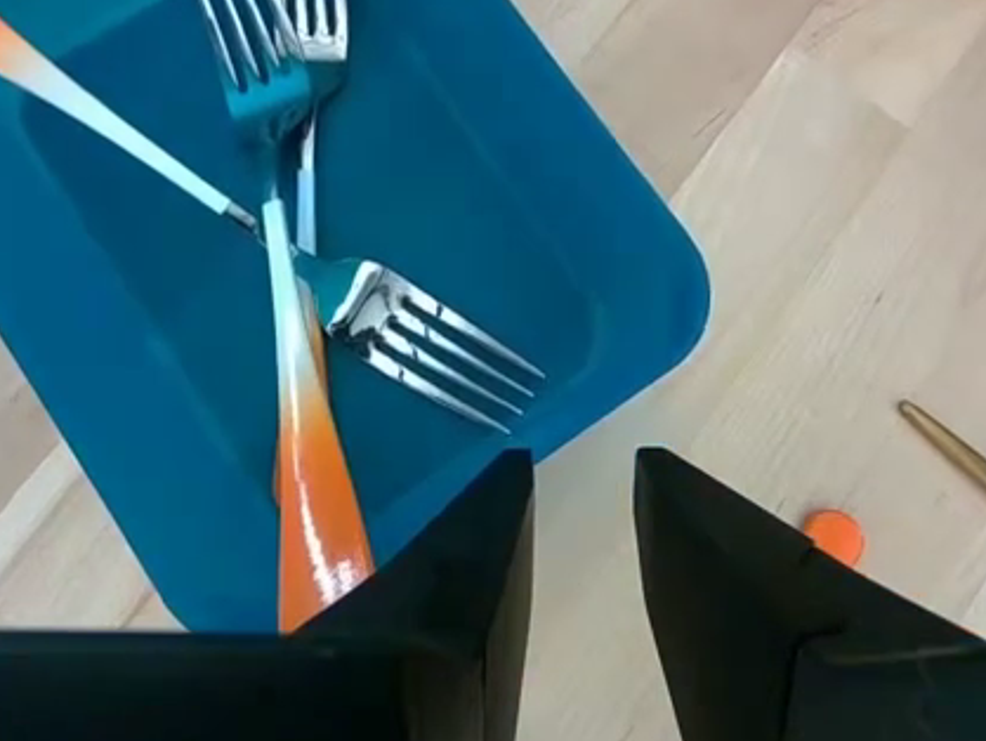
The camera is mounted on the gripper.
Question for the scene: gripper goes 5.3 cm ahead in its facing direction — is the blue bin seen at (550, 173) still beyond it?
yes

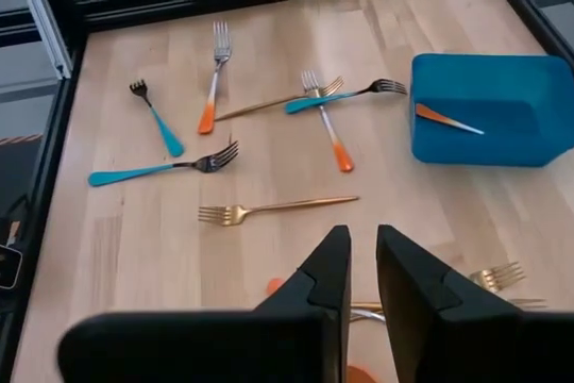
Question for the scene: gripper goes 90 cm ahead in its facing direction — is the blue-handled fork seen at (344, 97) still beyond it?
no

